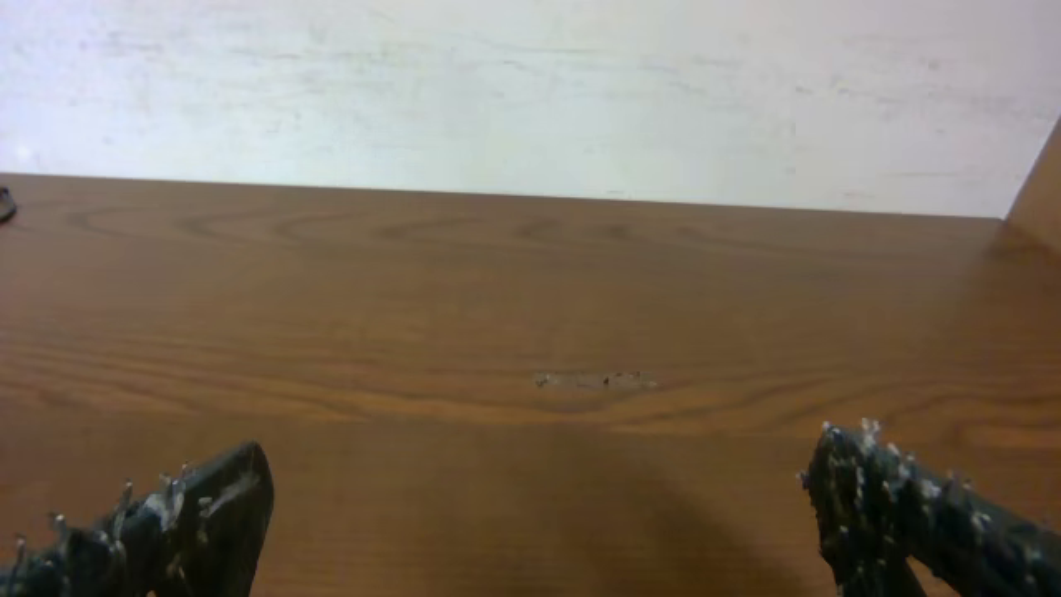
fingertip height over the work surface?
Roughly 16.5 cm
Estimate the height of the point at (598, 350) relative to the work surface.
Roughly 0.0 cm
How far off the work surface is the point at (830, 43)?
Roughly 17.5 cm
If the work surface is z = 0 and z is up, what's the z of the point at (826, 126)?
Roughly 9.5 cm
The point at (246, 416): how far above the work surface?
Roughly 0.0 cm
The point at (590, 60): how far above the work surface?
Roughly 14.8 cm
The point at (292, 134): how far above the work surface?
Roughly 5.9 cm
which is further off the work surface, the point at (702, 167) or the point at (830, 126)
The point at (830, 126)
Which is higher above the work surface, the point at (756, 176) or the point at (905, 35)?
The point at (905, 35)
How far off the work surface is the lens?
Roughly 24.6 cm
